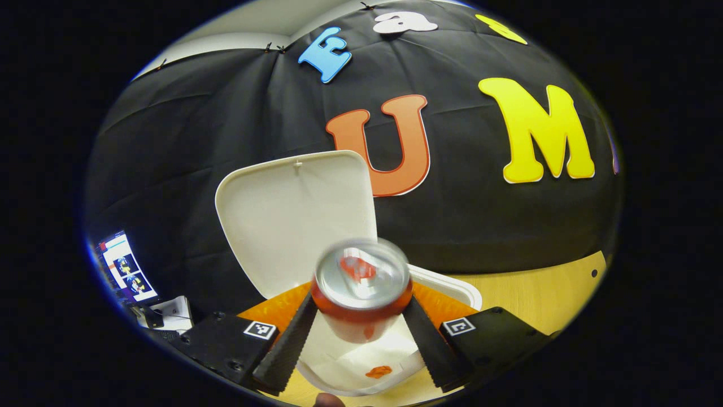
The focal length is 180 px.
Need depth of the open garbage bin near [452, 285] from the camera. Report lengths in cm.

approximately 16.4 cm

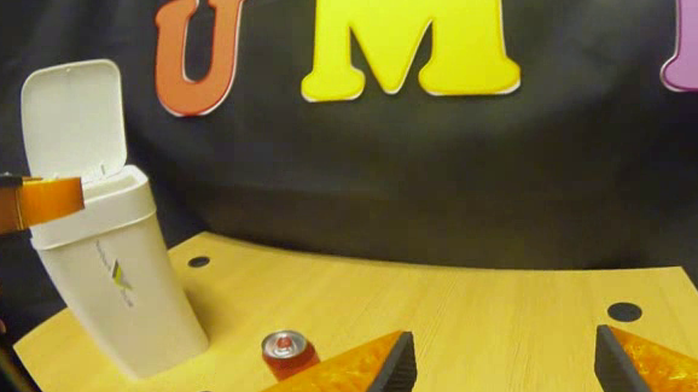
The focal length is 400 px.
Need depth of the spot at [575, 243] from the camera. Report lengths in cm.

approximately 54.4 cm

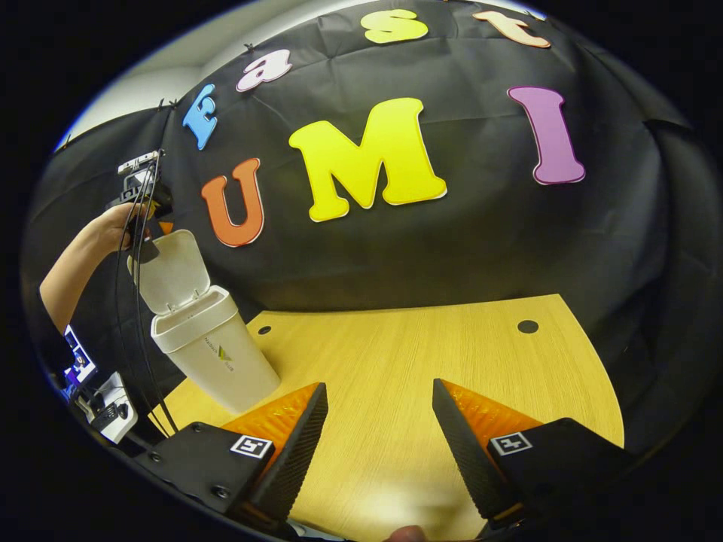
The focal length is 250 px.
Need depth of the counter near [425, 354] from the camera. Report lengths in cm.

approximately 50.9 cm

